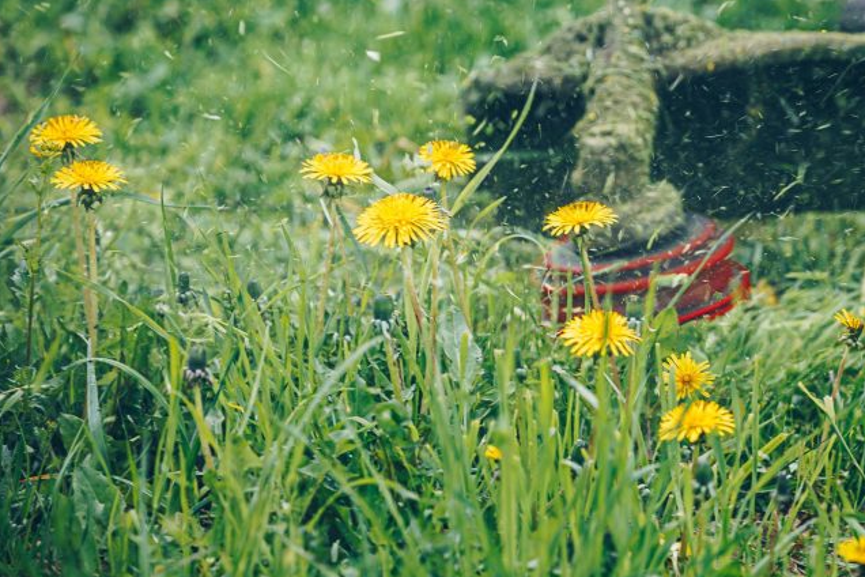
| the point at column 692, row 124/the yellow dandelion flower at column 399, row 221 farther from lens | The point at column 692, row 124 |
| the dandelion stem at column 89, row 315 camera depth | 0.708 m |
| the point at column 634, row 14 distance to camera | 0.917 m |
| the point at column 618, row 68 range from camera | 0.898 m |
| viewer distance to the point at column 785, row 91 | 0.922 m |
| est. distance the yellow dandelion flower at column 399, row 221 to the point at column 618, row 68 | 0.269 m |
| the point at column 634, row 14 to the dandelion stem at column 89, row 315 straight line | 0.382 m |
